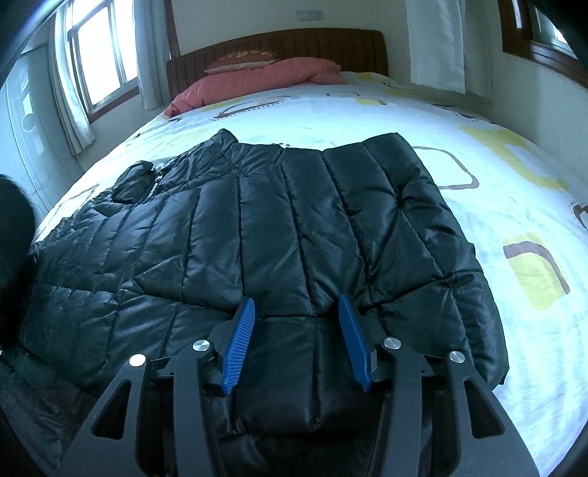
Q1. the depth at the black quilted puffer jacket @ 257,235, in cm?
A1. 13.9 centimetres.

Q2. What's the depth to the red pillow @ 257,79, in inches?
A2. 30.5 inches.

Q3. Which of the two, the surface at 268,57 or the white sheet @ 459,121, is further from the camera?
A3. The surface at 268,57.

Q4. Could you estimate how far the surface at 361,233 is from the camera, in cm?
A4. 12.5 centimetres.

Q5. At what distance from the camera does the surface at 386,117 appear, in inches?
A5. 13.9 inches.

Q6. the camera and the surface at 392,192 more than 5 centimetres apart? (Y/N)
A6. Y.

